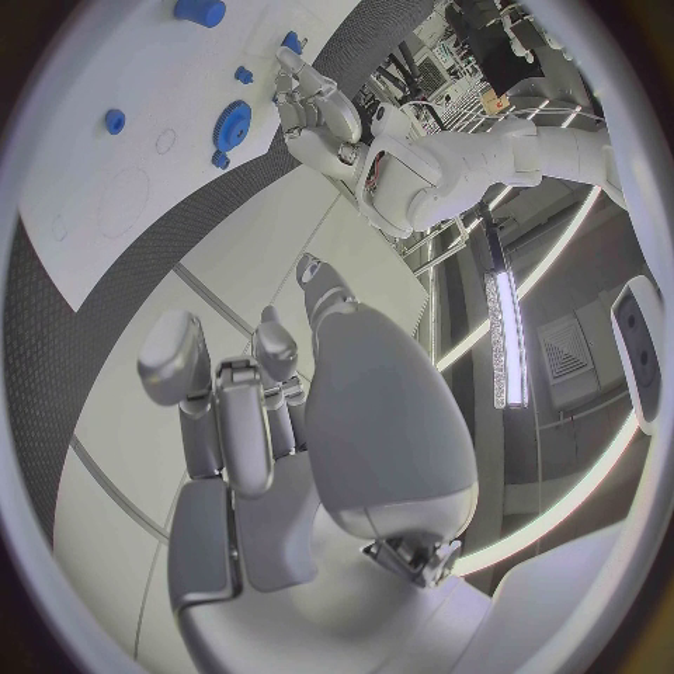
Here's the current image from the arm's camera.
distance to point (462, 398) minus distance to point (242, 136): 1791 millimeters
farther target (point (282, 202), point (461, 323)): point (461, 323)
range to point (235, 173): 274 millimeters
